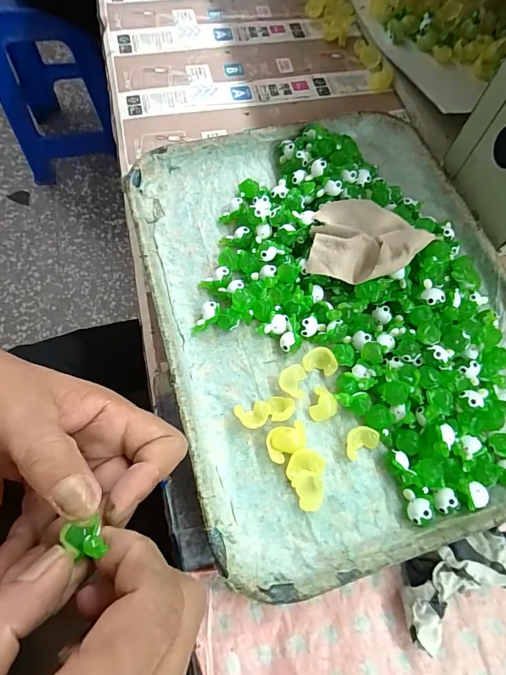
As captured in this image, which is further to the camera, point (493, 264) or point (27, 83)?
point (27, 83)

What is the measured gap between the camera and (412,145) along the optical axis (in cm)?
36.0

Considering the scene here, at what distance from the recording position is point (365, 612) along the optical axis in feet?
0.747

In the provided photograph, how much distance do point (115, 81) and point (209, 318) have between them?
304 mm

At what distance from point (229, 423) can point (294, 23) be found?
474mm

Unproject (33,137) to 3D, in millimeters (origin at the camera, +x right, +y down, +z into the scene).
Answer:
(-738, -670, 1328)

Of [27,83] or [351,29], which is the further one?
[27,83]

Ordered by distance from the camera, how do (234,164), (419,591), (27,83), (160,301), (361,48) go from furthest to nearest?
(27,83) > (361,48) > (234,164) > (160,301) > (419,591)

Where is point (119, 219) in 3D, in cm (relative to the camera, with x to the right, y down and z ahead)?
(-42.8, -37.8, 126.4)

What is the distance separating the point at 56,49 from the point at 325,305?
1964 millimetres

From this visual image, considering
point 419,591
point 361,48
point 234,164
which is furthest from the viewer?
point 361,48

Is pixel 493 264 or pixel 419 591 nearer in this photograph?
pixel 419 591

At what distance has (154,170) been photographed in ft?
1.112

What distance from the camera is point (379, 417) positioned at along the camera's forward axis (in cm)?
25.7

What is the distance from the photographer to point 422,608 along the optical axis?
21.3 centimetres

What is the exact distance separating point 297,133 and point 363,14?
23.9cm

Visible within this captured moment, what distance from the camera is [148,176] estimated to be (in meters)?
0.336

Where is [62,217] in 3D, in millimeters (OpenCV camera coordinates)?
(-610, -383, 1264)

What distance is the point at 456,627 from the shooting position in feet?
0.742

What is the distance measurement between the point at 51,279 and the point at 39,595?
115.3cm

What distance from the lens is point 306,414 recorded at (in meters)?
0.267

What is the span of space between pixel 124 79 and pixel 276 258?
271mm

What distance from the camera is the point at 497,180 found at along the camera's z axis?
1.022 feet
